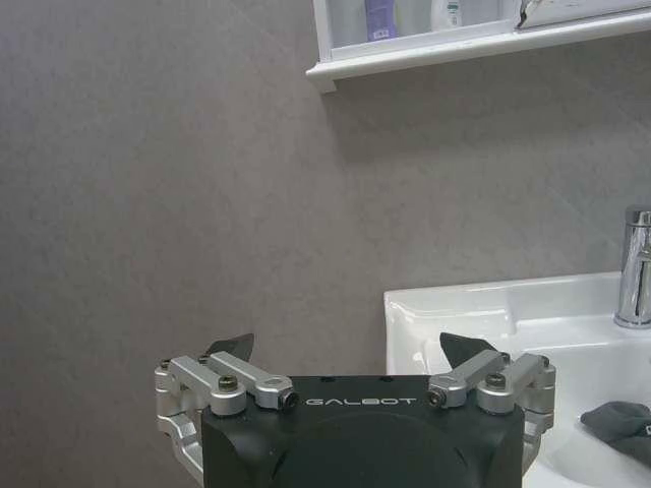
Question: At what distance from the camera does the spot at pixel x=470, y=234 appear in centimeters?
Answer: about 70.1cm

Question: Length of the straight line joining the spot at pixel x=337, y=148 and the spot at pixel x=19, y=228 in centimeters?
Answer: about 63.0cm

Question: Camera-to-spot at pixel x=576, y=400 range in centimeters?
Answer: about 59.4cm

Question: Range to the spot at pixel x=328, y=181 in centimeters?
Answer: about 70.6cm

Question: What's the range from the camera to the spot at pixel x=526, y=256 in centimeters?
Answer: about 69.8cm

